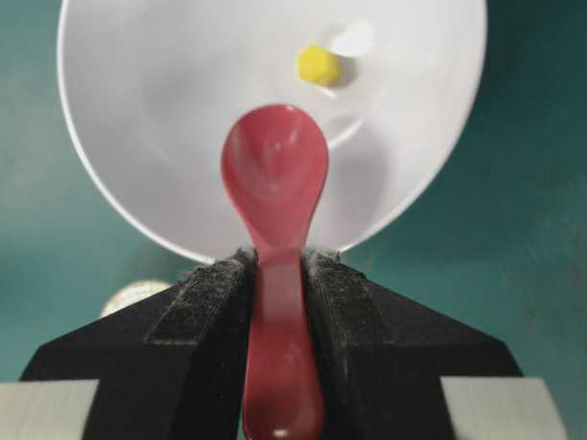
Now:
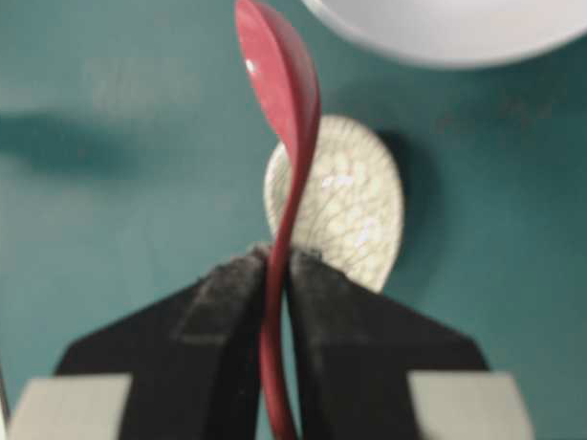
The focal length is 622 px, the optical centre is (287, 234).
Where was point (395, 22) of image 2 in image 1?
[209, 155]
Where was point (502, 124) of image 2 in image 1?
hidden
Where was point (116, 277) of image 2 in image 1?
out of view
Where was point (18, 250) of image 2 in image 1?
out of view
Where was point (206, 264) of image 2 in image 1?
hidden
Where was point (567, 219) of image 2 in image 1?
hidden
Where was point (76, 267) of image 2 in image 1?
out of view
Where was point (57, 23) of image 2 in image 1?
out of view
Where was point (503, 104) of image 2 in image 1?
hidden
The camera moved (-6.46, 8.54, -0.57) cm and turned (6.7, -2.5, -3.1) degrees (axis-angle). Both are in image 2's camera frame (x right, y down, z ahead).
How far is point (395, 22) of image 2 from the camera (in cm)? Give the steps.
In image 1: (209, 155)
Lens distortion: small
With the camera's turn undone = (209, 155) rotated by (-6.7, 2.5, 3.1) degrees = (239, 225)
Disparity in y = 225 - 22 = 203 px
Pixels from centre = 225 - 234 = -9 px
Depth = (focal length * move down - pixels from centre * move ahead) / disparity = (622 * 8.54 - (-9) * (-0.57)) / 203 = (5311.88 - 5.13) / 203 = 5306.75 / 203 = 26.1 cm
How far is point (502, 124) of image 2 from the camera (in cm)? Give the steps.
In image 1: hidden, so can't triangulate
Depth ≈ 28.3 cm
